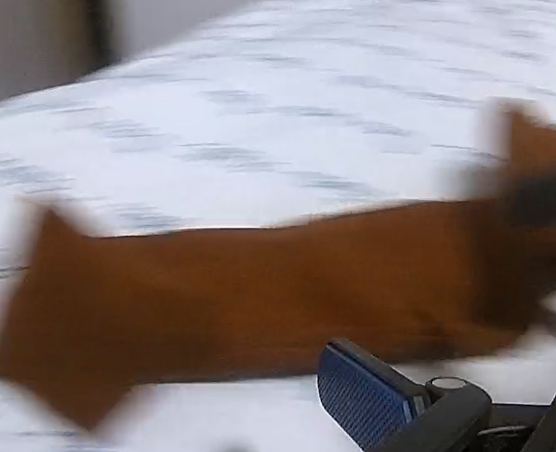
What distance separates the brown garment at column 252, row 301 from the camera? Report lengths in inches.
Approx. 9.4 inches
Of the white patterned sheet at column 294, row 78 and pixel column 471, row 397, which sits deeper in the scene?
The white patterned sheet at column 294, row 78
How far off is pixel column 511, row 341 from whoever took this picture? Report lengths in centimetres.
Approx. 22.9 centimetres
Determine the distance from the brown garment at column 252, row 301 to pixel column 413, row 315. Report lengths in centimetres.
Approx. 6.4 centimetres
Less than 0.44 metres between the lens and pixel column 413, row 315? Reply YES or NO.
YES
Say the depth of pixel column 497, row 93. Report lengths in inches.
Approx. 17.0 inches
